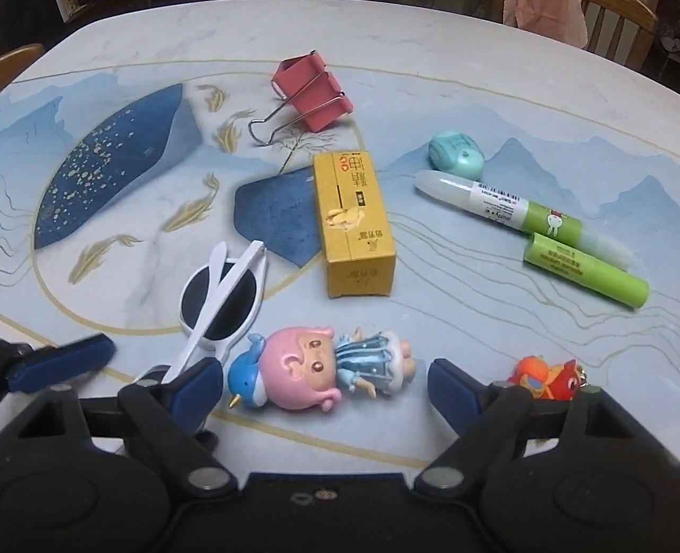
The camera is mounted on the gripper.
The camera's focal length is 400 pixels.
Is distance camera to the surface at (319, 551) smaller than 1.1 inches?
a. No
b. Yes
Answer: a. No
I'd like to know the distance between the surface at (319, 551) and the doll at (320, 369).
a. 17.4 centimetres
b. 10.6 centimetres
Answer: b. 10.6 centimetres
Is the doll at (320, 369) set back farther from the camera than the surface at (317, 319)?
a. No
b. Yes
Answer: a. No
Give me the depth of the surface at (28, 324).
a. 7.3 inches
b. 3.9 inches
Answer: a. 7.3 inches
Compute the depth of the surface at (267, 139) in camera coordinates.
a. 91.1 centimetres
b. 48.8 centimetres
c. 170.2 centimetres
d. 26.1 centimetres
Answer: d. 26.1 centimetres
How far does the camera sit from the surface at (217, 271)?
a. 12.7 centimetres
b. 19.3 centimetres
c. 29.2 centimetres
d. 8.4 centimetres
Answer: b. 19.3 centimetres
